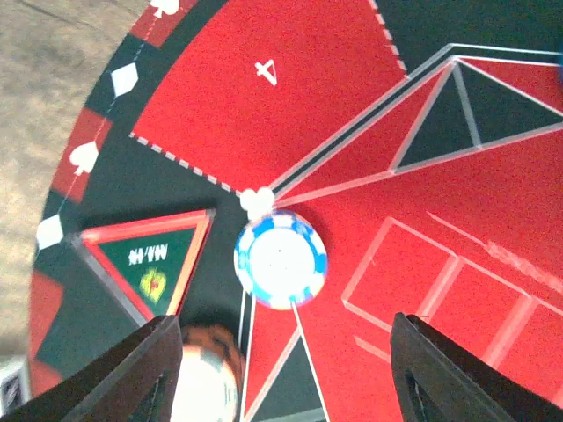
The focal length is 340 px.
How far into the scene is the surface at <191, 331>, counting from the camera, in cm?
15.8
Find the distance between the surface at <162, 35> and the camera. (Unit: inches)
6.4
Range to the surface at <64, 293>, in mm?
170
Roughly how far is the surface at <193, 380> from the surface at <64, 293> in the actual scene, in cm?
8.1
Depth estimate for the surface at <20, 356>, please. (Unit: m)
0.175
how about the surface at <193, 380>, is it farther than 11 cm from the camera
yes
